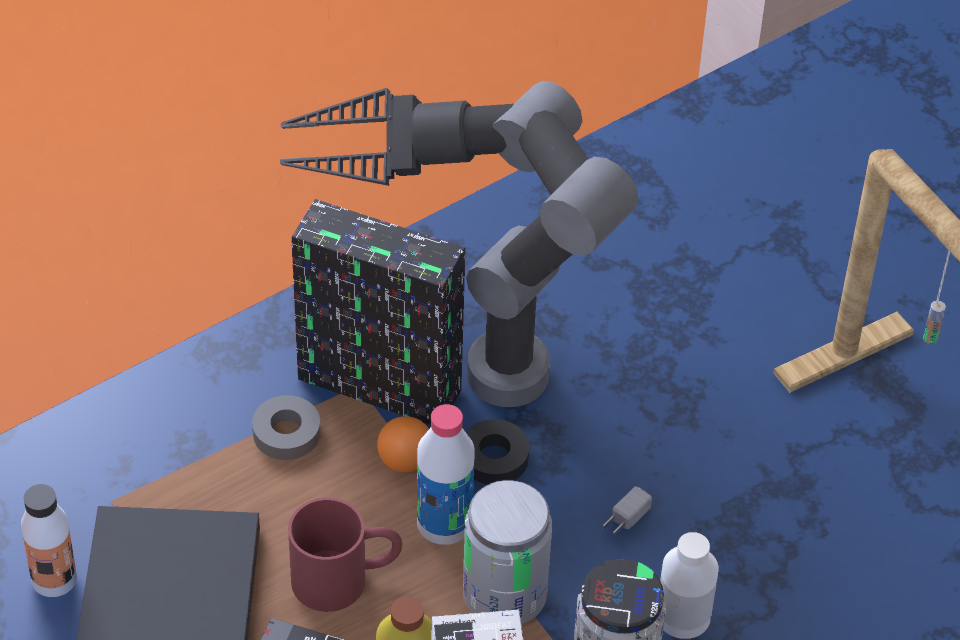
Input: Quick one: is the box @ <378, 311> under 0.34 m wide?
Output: Yes.
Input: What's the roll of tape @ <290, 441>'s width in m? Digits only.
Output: 0.07
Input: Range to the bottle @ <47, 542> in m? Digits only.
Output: 2.48
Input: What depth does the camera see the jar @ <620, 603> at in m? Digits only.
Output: 2.37
